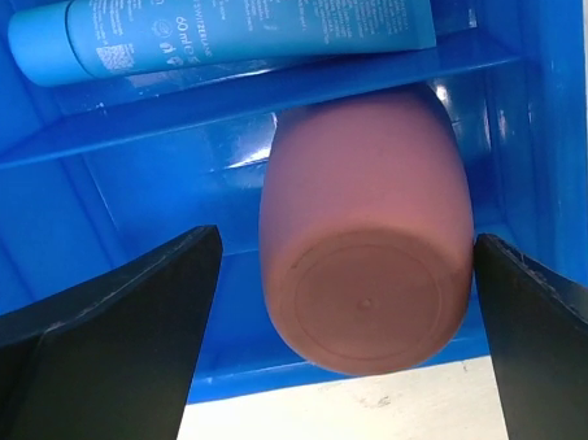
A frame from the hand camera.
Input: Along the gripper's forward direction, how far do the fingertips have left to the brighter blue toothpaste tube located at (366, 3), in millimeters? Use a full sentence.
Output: The axial distance from the jaws to the brighter blue toothpaste tube located at (366, 3) is 84 mm.
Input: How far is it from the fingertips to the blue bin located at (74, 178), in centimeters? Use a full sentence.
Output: The distance separating the blue bin located at (74, 178) from the fingertips is 13.8 cm.
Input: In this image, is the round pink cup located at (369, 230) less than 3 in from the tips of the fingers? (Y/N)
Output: Y
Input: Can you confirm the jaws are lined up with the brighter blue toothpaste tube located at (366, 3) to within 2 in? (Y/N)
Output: Y
